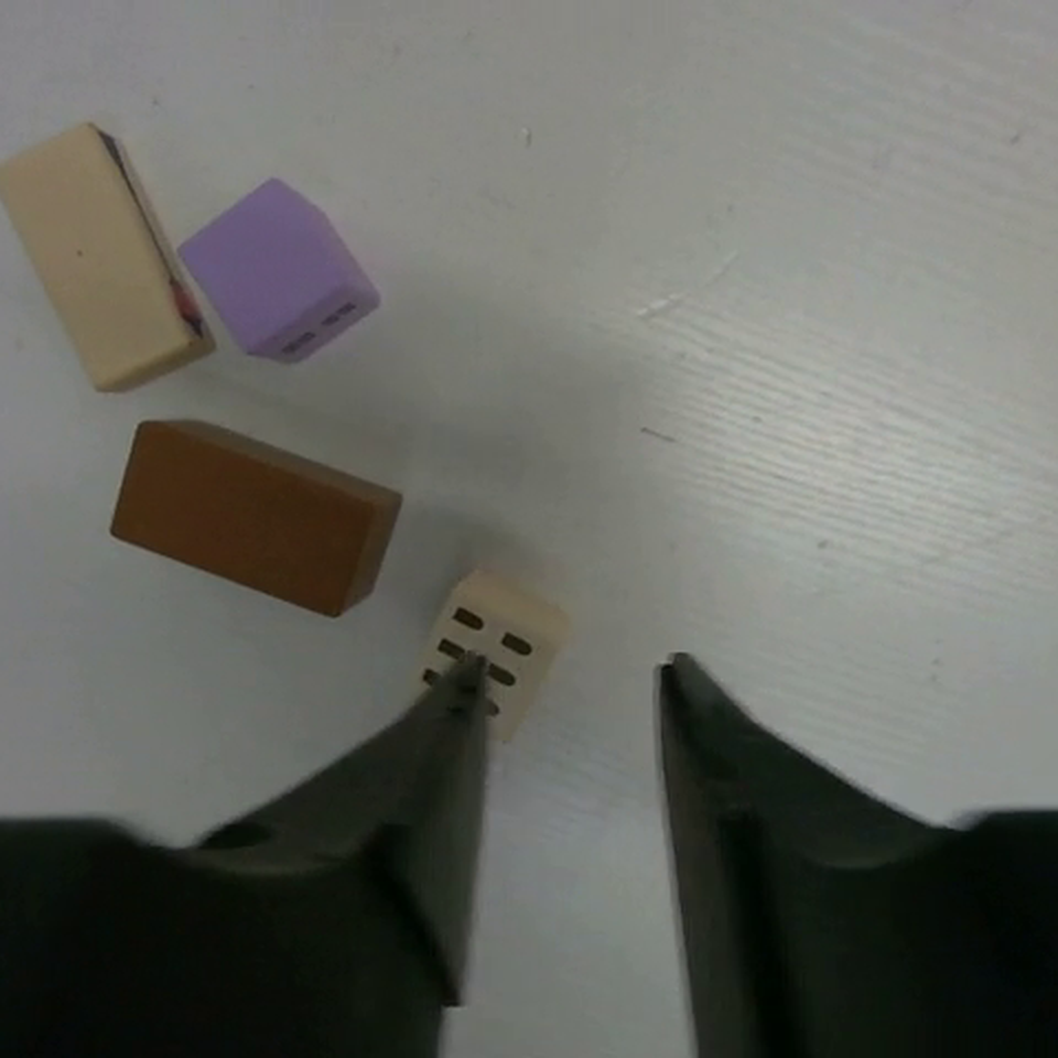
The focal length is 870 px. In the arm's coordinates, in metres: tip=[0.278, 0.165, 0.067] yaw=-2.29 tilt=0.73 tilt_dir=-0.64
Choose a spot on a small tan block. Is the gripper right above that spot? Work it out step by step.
Small tan block: pixel (497, 640)
Going straight down, the gripper lands at: (598, 587)
Offset right in the image ~ -0.022 m
Offset up in the image ~ -0.007 m
Image right, in the arm's axes = (cos(yaw), sin(yaw)) = (cos(-2.29), sin(-2.29)) = (-0.659, -0.752)
Image up, in the arm's axes = (-sin(yaw), cos(yaw)) = (0.752, -0.659)
Move = offset right * image right + offset up * image up = -0.022 * (-0.659, -0.752) + (-0.007) * (0.752, -0.659) = (0.009, 0.021) m
Goal = tip + move = (0.278, 0.165) + (0.009, 0.021) = (0.287, 0.186) m
Distance to move = sqrt(0.009**2 + 0.021**2) = 0.023 m
Lined up (within 0.02 m)? 0.023 >= 0.02, so no
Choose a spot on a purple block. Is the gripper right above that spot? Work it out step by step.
Purple block: pixel (281, 270)
Going straight down, the gripper lands at: (598, 587)
Offset right in the image ~ -0.070 m
Offset up in the image ~ 0.078 m
Image right, in the arm's axes = (cos(yaw), sin(yaw)) = (cos(-2.29), sin(-2.29)) = (-0.659, -0.752)
Image up, in the arm's axes = (-sin(yaw), cos(yaw)) = (0.752, -0.659)
Move = offset right * image right + offset up * image up = -0.070 * (-0.659, -0.752) + 0.078 * (0.752, -0.659) = (0.105, 0.001) m
Goal = tip + move = (0.278, 0.165) + (0.105, 0.001) = (0.383, 0.166) m
Distance to move = sqrt(0.105**2 + 0.001**2) = 0.105 m
Lined up (within 0.02 m)? 0.105 >= 0.02, so no
